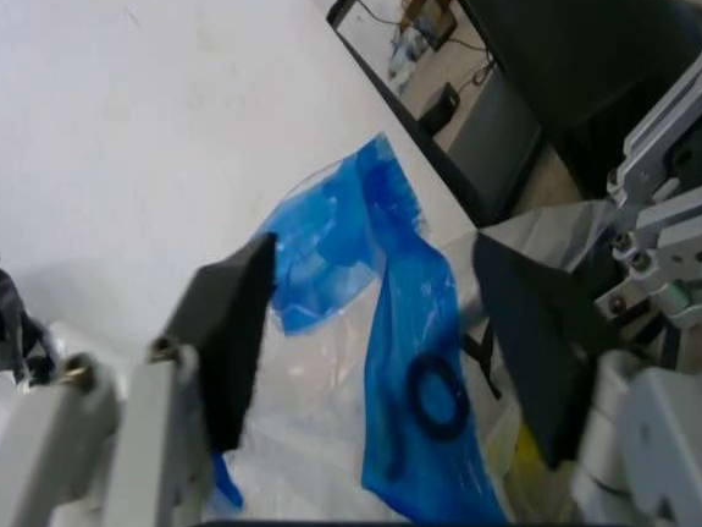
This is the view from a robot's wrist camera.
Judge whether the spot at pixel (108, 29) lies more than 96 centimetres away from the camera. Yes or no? No.
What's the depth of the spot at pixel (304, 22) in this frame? Around 58.1 centimetres.
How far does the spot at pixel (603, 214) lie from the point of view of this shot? Around 16.2 centimetres.
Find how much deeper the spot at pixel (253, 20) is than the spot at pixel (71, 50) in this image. Around 14.0 centimetres.
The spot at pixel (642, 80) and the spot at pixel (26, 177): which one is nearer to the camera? The spot at pixel (26, 177).
